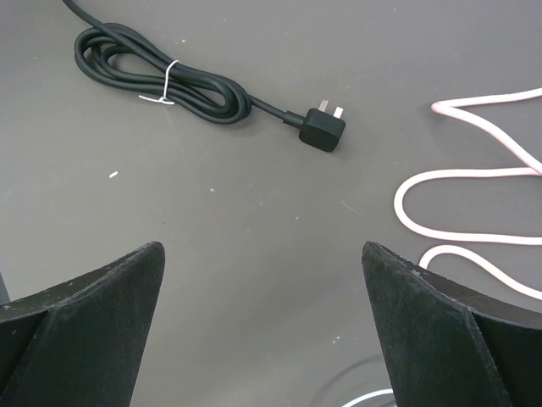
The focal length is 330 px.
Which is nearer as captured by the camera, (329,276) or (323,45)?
(329,276)

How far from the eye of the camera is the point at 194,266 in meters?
0.288

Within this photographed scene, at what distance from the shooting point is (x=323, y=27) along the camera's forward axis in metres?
0.325

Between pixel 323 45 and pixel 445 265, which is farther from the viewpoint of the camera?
pixel 323 45

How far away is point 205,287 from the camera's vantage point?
286mm

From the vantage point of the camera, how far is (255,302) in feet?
0.940

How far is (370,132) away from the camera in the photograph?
31.2 cm

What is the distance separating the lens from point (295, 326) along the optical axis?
28.5cm

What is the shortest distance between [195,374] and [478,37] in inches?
16.46

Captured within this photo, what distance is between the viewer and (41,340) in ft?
0.227

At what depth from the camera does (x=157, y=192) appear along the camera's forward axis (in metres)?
0.296

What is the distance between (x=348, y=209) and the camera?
301 millimetres

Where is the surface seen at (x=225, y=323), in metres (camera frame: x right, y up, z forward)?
(-0.039, -0.100, 0.283)

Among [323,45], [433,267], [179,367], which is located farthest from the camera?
[323,45]

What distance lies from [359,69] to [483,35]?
0.447 ft

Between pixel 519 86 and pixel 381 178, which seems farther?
pixel 519 86

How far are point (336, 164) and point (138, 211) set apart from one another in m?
0.184

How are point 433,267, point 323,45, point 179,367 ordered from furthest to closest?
1. point 323,45
2. point 433,267
3. point 179,367

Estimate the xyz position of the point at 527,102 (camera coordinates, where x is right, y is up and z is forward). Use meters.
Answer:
(0.254, 0.103, 0.325)

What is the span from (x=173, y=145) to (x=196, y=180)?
1.53 inches

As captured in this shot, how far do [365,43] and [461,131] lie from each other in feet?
0.417

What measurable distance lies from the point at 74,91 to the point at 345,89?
0.837 feet

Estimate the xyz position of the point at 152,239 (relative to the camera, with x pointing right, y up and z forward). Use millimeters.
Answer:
(-103, -29, 290)
